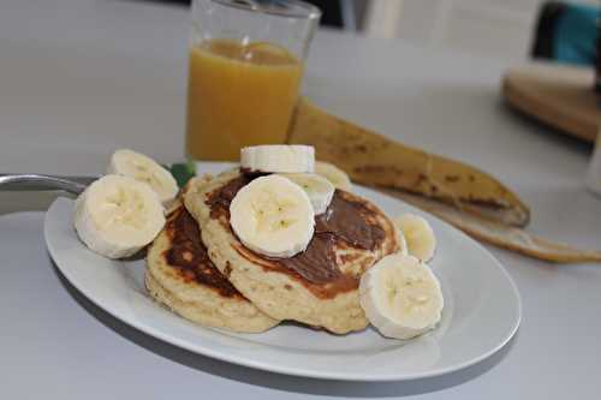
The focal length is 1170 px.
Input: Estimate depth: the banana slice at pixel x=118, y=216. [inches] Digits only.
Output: 19.1
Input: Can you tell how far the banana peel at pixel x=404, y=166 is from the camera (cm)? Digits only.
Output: 66.5
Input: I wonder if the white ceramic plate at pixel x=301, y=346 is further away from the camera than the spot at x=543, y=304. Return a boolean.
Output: false
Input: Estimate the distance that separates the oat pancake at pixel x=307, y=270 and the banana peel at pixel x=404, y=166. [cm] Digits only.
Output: 21.5
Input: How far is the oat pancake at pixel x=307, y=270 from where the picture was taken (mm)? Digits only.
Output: 463
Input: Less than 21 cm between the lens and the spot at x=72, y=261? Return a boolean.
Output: false
